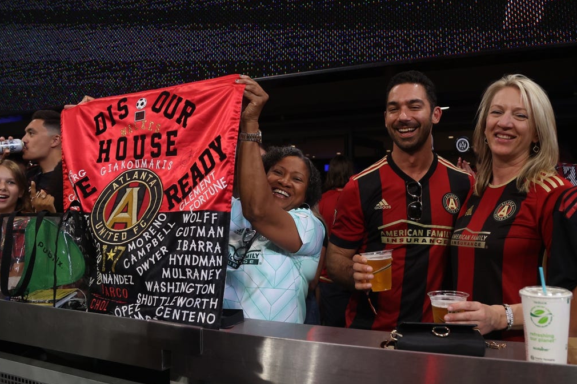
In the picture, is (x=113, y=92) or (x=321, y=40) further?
(x=113, y=92)

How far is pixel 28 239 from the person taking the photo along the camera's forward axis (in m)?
1.69

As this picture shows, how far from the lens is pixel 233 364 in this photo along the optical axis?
1.22 meters

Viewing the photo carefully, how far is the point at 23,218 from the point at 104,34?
3.40 m

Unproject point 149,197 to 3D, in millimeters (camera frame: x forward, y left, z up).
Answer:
(1498, 407, -15)

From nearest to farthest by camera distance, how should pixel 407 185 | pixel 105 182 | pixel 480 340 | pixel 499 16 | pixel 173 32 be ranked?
1. pixel 480 340
2. pixel 105 182
3. pixel 407 185
4. pixel 499 16
5. pixel 173 32

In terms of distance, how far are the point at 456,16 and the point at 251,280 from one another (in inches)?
94.3

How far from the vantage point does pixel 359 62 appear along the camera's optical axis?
3.58m

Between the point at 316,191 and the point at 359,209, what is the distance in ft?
0.66

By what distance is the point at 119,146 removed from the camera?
5.31 feet

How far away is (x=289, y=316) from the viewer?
167 cm

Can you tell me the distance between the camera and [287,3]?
386 cm

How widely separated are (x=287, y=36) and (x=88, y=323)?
115 inches

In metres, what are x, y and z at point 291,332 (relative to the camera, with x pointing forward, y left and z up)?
(1.23, -0.01, -0.34)

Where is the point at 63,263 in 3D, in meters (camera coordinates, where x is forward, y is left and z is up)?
(1.62, 0.72, -0.23)

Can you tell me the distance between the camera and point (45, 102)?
501cm

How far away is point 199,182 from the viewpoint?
144cm

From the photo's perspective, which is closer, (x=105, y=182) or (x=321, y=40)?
(x=105, y=182)

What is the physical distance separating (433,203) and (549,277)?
64 cm

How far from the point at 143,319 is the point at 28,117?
5.66 metres

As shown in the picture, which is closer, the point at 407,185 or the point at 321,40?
the point at 407,185

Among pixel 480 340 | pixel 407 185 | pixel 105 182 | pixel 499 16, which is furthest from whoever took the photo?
pixel 499 16

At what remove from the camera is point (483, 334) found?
4.37 feet
